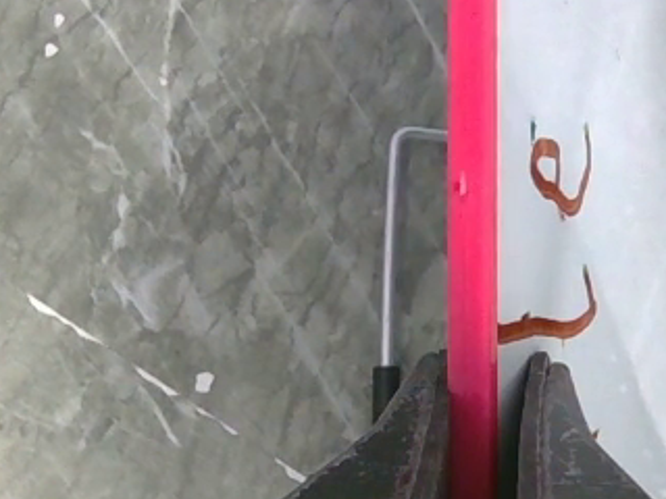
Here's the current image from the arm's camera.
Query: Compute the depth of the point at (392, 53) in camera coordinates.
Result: 35.3 centimetres
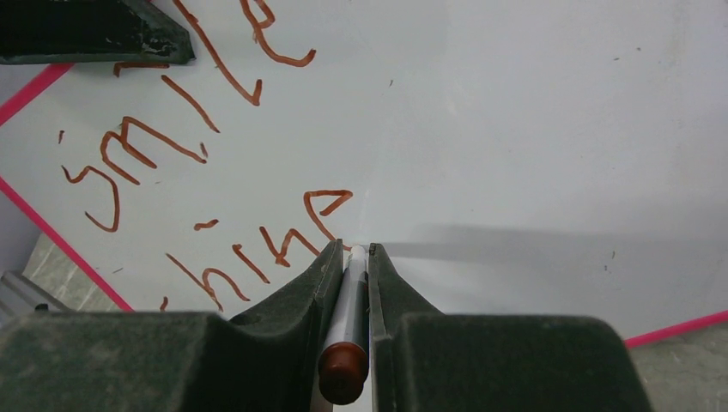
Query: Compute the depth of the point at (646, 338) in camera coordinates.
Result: 20.2 centimetres
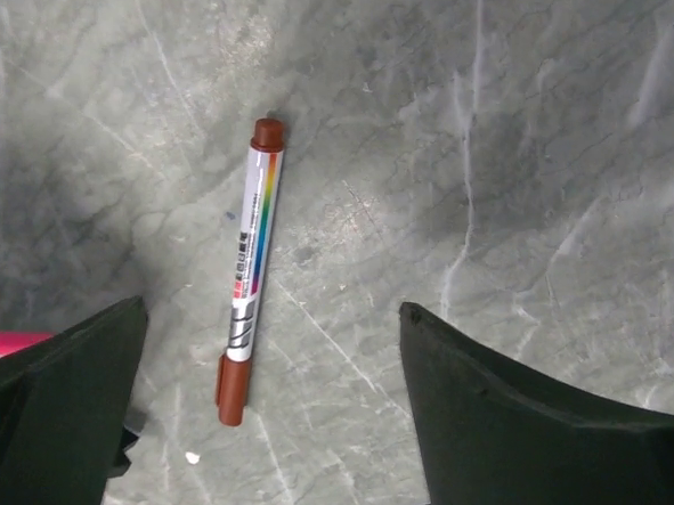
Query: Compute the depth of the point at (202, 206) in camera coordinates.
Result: 17.5 centimetres
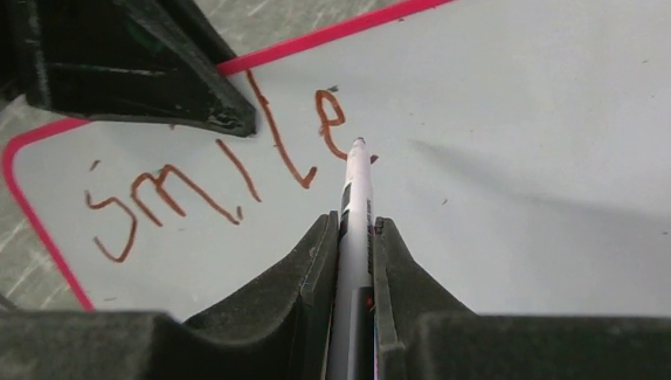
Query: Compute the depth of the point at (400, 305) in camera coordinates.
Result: 8.4 centimetres
